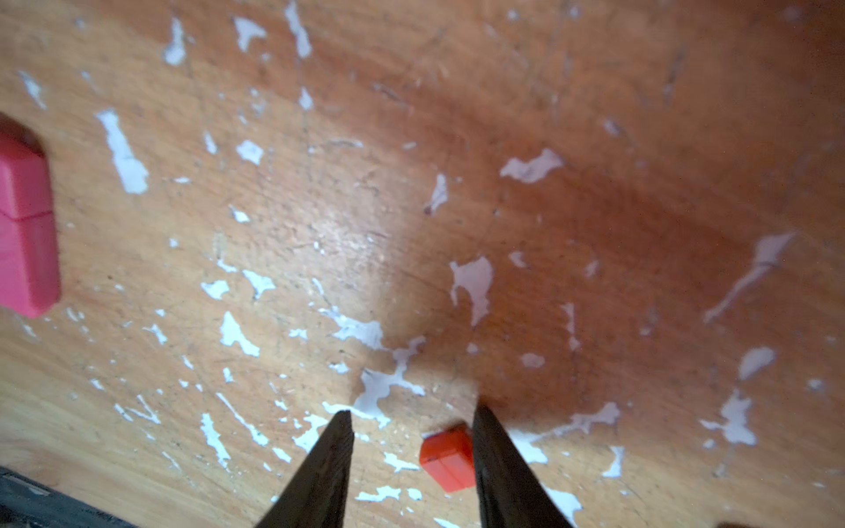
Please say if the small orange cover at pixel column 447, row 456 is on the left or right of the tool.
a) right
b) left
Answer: a
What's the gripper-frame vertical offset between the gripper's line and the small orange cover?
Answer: down: 10 mm
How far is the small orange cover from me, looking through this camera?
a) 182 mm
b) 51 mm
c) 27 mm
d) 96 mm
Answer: d
